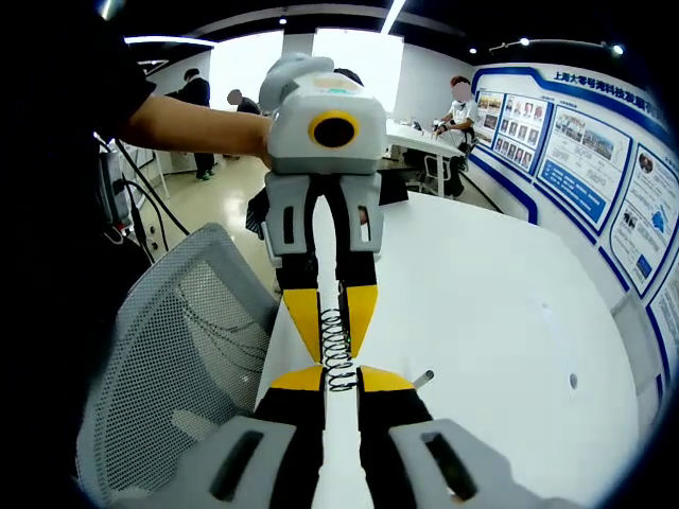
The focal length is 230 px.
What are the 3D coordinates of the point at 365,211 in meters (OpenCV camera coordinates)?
(0.015, -0.035, 0.151)

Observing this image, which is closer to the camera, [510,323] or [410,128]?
[510,323]

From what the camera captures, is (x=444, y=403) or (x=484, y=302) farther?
(x=484, y=302)

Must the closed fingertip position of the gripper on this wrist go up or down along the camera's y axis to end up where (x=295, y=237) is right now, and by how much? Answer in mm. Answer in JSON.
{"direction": "up", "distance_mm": 78}

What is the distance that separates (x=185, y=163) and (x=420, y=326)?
13.315 feet

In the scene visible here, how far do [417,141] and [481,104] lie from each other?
8.924 ft

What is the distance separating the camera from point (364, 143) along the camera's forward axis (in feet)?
0.399

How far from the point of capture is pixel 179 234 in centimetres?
164.6

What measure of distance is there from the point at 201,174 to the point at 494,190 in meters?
4.353

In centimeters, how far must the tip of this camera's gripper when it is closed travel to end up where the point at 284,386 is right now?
5.5

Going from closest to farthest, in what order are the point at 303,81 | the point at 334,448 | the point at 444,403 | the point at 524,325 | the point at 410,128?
1. the point at 303,81
2. the point at 334,448
3. the point at 444,403
4. the point at 524,325
5. the point at 410,128

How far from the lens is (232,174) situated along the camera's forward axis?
271.9cm

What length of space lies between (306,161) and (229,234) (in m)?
1.835

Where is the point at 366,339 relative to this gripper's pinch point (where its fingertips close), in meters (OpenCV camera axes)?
(0.029, 0.049, 0.180)

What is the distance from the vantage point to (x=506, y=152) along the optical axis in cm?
232.1

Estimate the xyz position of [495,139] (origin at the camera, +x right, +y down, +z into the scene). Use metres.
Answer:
(2.408, -1.946, 2.528)

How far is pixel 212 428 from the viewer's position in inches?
7.31

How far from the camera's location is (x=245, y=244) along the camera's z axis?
1.630 meters

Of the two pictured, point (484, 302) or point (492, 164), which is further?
point (492, 164)

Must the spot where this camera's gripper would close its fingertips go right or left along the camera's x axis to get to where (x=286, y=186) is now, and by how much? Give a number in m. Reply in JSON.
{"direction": "left", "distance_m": 0.043}

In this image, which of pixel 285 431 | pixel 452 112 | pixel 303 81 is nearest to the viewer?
pixel 285 431

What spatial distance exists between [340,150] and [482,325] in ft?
1.227

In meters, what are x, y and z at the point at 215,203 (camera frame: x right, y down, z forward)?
(-1.383, -0.645, 2.089)

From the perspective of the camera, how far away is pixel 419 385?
8.95 inches

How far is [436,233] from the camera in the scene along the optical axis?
1.770 ft

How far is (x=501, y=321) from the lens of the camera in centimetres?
34.1

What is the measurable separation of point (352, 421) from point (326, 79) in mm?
320
